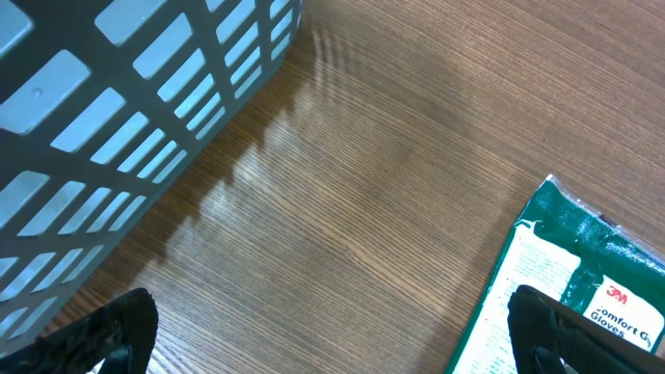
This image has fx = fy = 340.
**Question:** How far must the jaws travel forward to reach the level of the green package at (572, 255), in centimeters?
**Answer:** The along-axis distance from the fingertips to the green package at (572, 255) works out to 13.7 cm.

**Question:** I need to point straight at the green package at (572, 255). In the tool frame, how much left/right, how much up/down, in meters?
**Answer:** To line the gripper up with the green package at (572, 255) in its own frame, it should move 0.183 m to the right and 0.087 m down.

